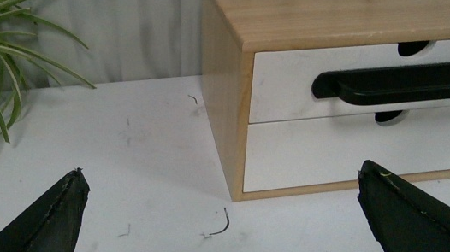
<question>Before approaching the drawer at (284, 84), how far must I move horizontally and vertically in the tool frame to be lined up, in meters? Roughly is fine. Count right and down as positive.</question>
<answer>(0.09, 0.09)</answer>
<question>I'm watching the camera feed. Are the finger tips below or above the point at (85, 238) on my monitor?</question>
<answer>above</answer>
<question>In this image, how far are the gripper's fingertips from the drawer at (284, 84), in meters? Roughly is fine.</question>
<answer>0.24</answer>
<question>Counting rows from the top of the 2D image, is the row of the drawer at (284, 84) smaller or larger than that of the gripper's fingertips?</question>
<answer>smaller</answer>
